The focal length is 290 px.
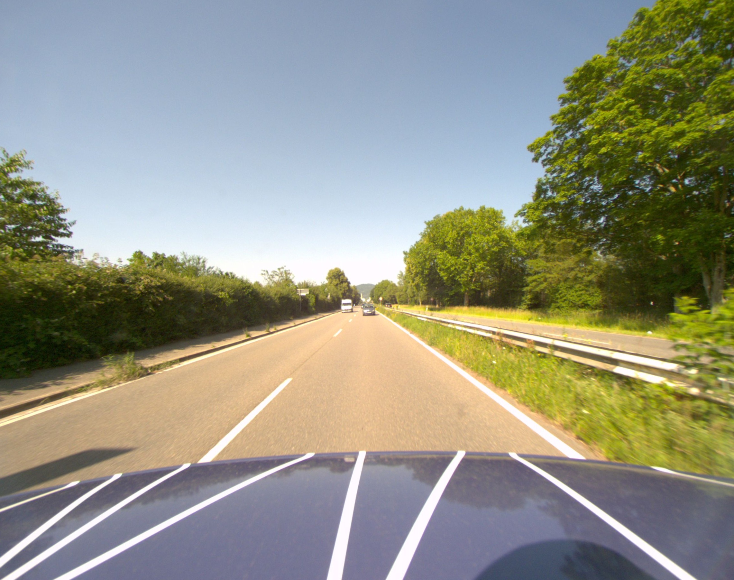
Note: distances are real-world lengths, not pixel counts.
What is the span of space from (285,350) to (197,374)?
3.65 m

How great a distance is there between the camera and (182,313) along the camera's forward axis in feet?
41.7

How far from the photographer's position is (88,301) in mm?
8612

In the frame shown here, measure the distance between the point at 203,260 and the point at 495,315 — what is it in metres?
29.5

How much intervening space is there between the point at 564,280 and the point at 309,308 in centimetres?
3533

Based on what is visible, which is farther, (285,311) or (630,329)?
(285,311)

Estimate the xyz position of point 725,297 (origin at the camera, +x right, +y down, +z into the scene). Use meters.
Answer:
(17.37, 0.37, 14.48)

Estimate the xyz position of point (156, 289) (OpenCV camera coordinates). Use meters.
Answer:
(-8.34, -0.01, 11.48)

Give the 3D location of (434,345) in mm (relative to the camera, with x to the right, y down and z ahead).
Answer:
(2243, 1890, 9777)

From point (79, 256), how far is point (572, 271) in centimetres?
4765

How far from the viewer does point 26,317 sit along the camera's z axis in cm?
717

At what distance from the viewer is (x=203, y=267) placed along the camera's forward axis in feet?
60.5

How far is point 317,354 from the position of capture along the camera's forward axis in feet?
31.7

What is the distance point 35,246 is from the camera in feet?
32.6

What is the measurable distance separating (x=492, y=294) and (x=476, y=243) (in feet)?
79.7

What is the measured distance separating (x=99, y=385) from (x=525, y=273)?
53.2 m

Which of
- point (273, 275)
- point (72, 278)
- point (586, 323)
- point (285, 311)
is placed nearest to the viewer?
point (72, 278)

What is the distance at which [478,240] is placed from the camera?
4167 centimetres

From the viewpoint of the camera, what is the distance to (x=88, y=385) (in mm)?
6109

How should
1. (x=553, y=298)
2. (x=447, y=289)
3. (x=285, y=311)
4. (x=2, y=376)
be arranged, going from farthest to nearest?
1. (x=447, y=289)
2. (x=553, y=298)
3. (x=285, y=311)
4. (x=2, y=376)

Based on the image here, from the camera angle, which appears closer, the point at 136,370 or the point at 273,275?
the point at 136,370

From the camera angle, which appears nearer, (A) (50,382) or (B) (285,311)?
(A) (50,382)

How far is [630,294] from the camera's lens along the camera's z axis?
2915 cm
